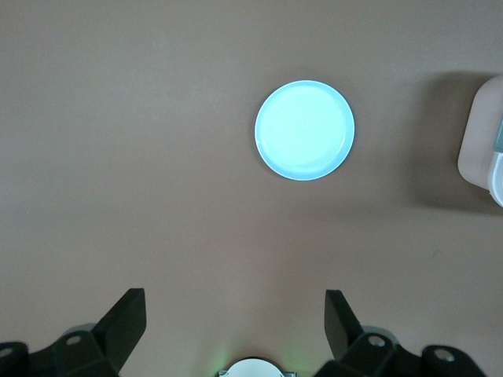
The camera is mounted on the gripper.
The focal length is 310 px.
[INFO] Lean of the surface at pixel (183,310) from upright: 90 degrees
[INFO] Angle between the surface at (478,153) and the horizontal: 81 degrees
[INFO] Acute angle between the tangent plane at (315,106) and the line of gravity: 87 degrees
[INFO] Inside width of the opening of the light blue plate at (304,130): 171 millimeters
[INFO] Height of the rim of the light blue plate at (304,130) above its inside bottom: 10 millimeters
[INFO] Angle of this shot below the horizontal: 77 degrees
